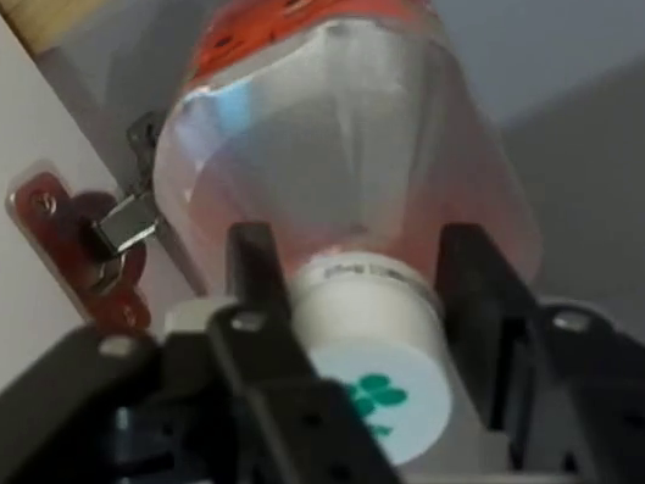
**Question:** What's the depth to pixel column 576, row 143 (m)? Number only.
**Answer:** 0.531

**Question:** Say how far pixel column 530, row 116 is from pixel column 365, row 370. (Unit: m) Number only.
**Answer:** 0.398

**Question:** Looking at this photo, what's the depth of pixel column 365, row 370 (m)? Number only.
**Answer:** 0.159

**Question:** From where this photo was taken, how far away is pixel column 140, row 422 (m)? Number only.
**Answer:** 0.114

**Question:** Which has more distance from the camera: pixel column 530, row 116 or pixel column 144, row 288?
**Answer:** pixel column 530, row 116

